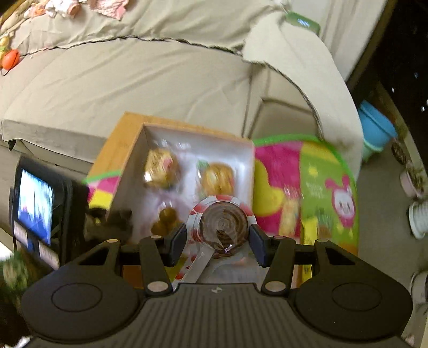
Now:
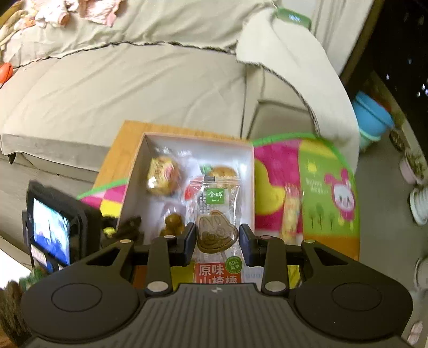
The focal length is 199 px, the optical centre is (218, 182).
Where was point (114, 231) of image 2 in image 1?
[103, 221]
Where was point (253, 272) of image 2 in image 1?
[246, 273]
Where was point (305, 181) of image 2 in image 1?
[305, 184]
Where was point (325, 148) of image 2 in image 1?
[327, 152]
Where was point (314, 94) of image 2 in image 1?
[319, 96]
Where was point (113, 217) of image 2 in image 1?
[103, 208]
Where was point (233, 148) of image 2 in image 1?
[234, 146]
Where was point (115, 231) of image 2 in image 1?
[104, 221]
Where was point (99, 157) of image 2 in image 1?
[97, 148]
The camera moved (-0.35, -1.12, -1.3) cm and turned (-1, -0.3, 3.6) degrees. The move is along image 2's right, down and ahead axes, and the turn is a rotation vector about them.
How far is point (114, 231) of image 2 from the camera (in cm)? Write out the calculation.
In image 1: (103, 221)
Lens distortion: too large to triangulate
Depth by eye ≈ 25.4 cm
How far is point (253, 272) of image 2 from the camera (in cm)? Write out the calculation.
In image 1: (246, 273)
Lens distortion: too large to triangulate
Depth by eye ≈ 31.0 cm
